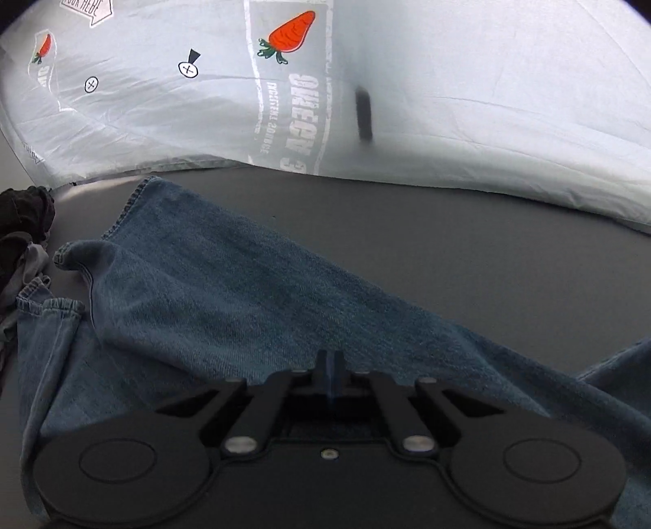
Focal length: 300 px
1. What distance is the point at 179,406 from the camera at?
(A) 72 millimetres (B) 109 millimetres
(A)
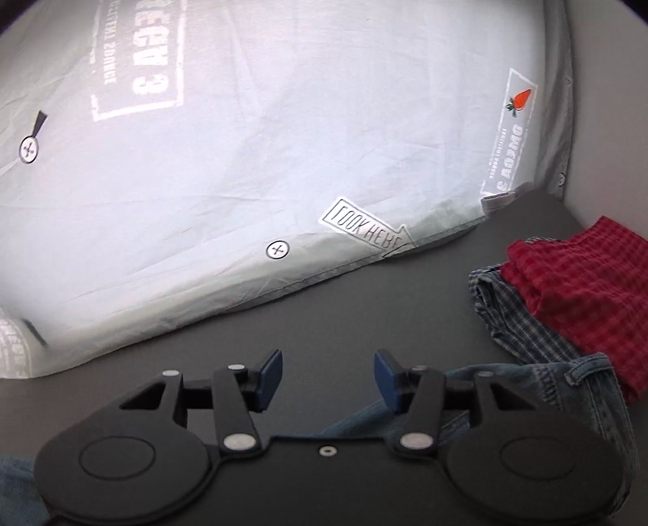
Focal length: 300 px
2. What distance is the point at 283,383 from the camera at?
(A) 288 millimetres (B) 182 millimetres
(A)
